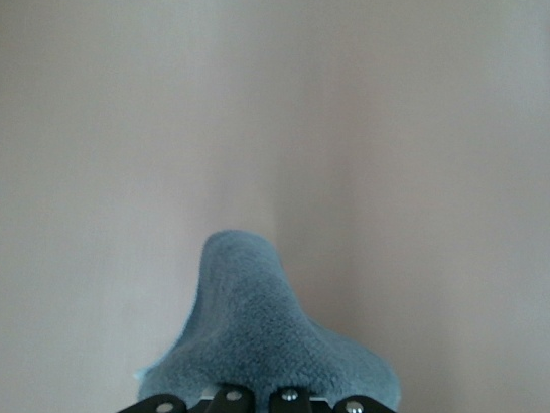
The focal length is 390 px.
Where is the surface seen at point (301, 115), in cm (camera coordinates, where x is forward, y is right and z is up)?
(44.4, 3.1, 10.3)

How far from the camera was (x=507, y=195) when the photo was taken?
458 millimetres

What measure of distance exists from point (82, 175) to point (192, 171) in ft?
0.343

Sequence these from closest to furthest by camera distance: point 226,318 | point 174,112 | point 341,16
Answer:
1. point 226,318
2. point 174,112
3. point 341,16

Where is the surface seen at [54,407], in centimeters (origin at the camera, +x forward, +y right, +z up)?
(32.8, -18.3, -16.7)

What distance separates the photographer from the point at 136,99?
41.8 cm

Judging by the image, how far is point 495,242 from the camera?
17.23 inches

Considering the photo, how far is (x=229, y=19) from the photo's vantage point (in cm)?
46.2

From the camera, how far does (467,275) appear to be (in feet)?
1.380

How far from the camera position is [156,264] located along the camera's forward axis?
373 millimetres

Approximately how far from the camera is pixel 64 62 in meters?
0.417

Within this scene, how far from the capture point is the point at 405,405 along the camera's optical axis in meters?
0.370

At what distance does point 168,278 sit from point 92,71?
233 millimetres

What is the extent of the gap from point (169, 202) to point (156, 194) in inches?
0.60

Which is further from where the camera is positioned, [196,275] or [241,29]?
[241,29]

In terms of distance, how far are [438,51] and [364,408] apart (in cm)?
50.9

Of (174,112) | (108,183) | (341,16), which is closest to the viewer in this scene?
(108,183)

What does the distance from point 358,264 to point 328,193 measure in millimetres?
82

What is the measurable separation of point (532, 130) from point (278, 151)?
0.341 metres

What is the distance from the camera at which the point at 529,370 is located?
0.400m

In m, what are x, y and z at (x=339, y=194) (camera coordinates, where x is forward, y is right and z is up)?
(0.424, 0.071, 0.013)

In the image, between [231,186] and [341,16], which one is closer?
[231,186]
